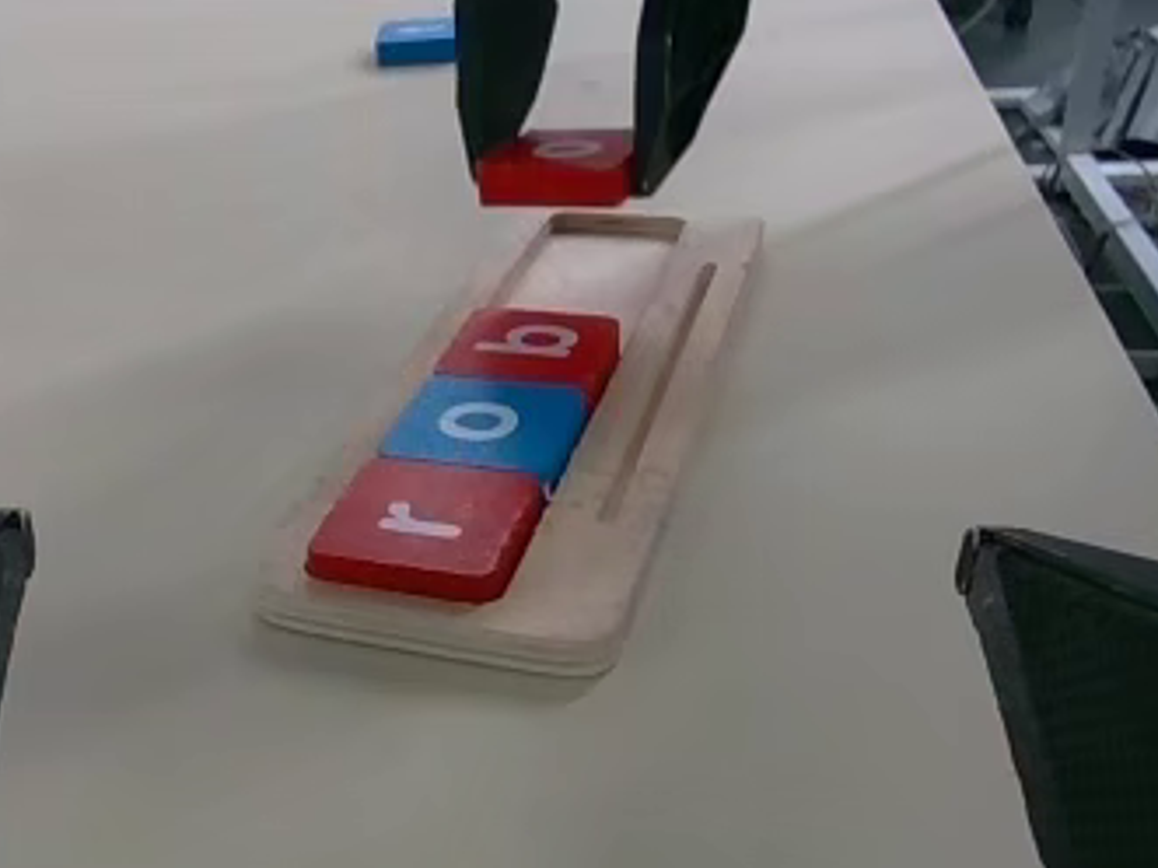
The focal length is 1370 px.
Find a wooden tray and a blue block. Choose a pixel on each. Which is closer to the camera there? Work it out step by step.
Wooden tray: at (666, 278), depth ~ 29.7 cm
Blue block: at (463, 421), depth ~ 24.9 cm
Depths: 24.9 < 29.7
Answer: blue block
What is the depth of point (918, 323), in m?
0.289
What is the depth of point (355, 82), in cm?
47.6
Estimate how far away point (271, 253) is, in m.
0.354
